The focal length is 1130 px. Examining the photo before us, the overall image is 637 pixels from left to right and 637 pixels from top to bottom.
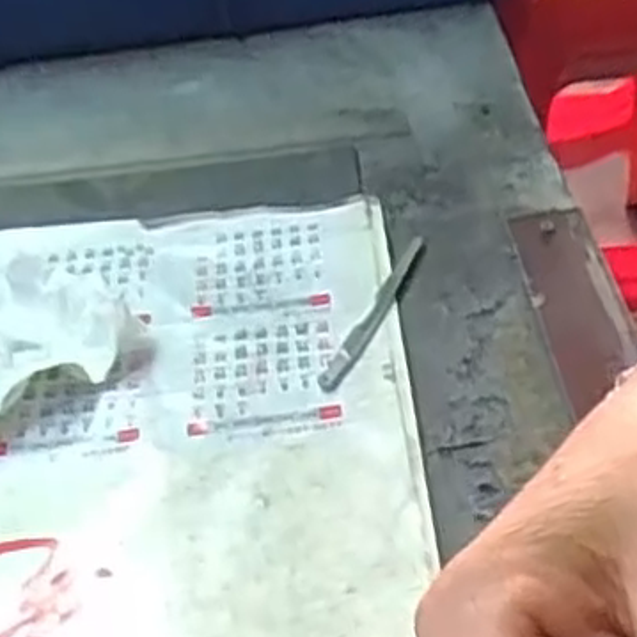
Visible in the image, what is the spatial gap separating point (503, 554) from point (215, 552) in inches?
8.28

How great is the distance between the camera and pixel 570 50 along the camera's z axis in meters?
1.10

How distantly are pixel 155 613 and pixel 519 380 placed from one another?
172 mm

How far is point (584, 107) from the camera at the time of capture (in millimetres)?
1399

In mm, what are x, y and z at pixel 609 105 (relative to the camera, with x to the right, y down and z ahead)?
(371, -271, 1440)

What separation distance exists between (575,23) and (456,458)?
775mm

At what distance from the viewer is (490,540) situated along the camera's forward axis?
21.8cm

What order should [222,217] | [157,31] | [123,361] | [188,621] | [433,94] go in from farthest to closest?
[157,31], [433,94], [222,217], [123,361], [188,621]

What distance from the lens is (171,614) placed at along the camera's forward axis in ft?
1.28

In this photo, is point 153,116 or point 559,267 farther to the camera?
point 153,116

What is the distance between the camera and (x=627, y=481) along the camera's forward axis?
0.22 meters

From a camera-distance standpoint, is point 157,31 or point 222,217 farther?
point 157,31

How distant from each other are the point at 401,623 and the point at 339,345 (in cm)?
13.6

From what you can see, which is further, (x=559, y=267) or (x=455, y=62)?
(x=455, y=62)

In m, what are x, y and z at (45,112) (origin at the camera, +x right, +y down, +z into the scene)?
(-0.163, -0.123, 0.680)

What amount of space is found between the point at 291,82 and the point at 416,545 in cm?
34.0

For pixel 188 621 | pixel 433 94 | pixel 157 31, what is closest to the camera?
pixel 188 621

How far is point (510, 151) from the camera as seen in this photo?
1.916 feet

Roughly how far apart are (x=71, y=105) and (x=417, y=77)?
205 millimetres

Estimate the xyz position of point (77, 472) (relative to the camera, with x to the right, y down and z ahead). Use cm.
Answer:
(-9.5, 6.1, 44.6)

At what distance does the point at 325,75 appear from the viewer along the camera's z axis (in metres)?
0.67

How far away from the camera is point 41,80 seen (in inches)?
27.92

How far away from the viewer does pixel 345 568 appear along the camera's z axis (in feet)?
1.30
